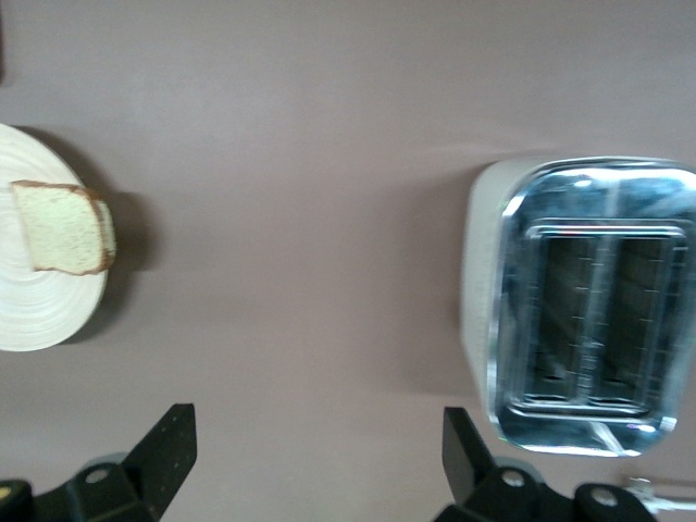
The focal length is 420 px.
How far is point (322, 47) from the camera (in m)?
0.46
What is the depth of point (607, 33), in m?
0.43
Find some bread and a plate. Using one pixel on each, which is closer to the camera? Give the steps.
Bread: pixel (66, 218), depth ~ 48.9 cm
Plate: pixel (47, 305), depth ~ 55.8 cm
Depths: 48.9 < 55.8
Closer to the camera: bread
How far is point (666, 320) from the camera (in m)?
0.32
